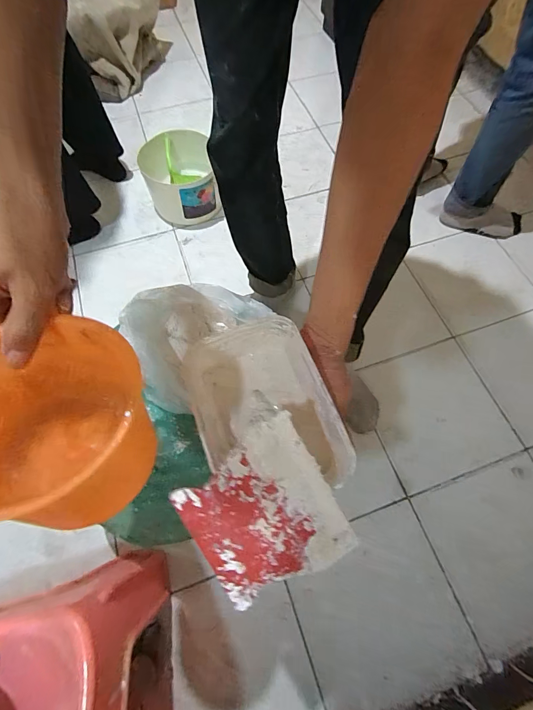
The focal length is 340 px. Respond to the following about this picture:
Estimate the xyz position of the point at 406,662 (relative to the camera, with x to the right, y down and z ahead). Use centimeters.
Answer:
(25.2, 55.3, 61.4)

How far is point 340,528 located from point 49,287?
0.935 ft

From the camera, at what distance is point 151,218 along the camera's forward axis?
3.440 feet

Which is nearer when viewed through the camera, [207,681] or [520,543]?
[207,681]

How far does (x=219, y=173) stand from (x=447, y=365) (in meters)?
0.684

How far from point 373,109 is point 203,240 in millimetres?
794

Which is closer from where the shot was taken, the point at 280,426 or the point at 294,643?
the point at 280,426

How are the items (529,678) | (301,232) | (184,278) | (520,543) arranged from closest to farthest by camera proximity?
1. (529,678)
2. (520,543)
3. (184,278)
4. (301,232)

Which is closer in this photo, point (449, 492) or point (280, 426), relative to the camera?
point (280, 426)

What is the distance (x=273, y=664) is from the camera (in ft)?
1.987

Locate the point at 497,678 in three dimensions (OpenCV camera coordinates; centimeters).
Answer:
(40.5, 56.8, 59.9)

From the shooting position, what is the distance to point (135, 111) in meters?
1.262

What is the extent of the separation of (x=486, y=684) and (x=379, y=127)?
0.877m

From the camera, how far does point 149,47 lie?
1293mm

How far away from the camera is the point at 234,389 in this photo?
35.9 centimetres

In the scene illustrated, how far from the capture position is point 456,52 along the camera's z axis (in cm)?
23.2

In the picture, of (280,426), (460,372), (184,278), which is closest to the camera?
(280,426)

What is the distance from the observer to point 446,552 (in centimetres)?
68.1

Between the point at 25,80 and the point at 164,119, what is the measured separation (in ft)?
4.253

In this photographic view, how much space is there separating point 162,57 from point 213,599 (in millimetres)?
1800

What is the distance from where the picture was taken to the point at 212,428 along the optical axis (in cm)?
31.9

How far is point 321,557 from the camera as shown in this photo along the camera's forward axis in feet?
0.886

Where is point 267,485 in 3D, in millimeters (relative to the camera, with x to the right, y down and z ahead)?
(1, 102, 268)
